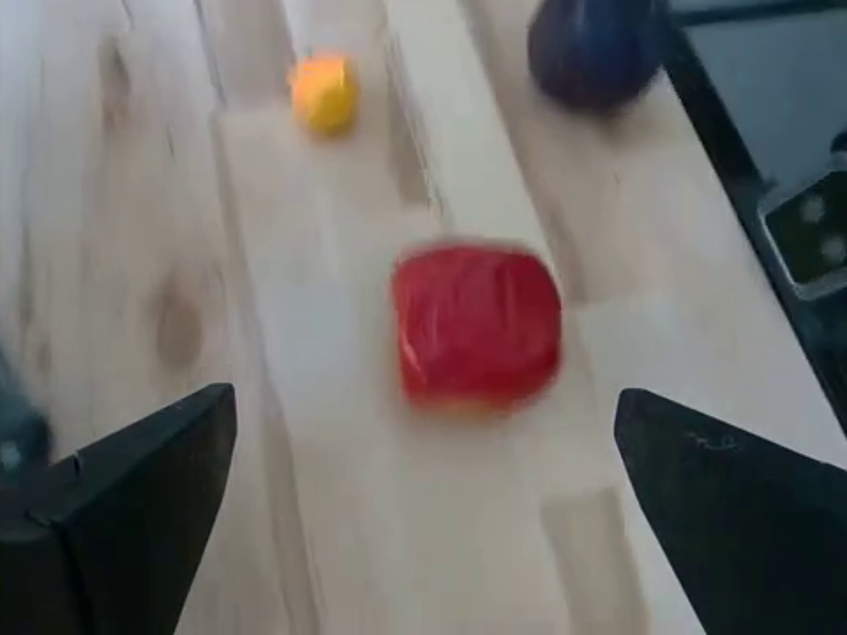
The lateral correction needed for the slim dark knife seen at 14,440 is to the left.
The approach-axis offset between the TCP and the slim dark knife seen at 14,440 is 6.7cm.
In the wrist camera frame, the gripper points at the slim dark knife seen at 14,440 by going down.
